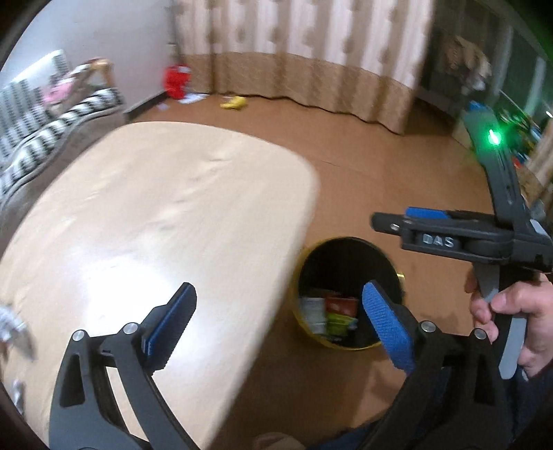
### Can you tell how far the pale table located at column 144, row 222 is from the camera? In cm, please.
Around 21.4 centimetres.

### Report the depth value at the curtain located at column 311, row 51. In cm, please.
The curtain located at column 311, row 51 sits about 113.4 centimetres away.

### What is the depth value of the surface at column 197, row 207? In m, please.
Roughly 0.231 metres.

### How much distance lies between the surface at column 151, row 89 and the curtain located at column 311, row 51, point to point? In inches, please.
They're about 55.7 inches apart.

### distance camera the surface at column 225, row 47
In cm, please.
Depth: 124.5 centimetres.

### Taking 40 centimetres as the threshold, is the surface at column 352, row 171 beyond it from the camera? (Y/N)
Y.

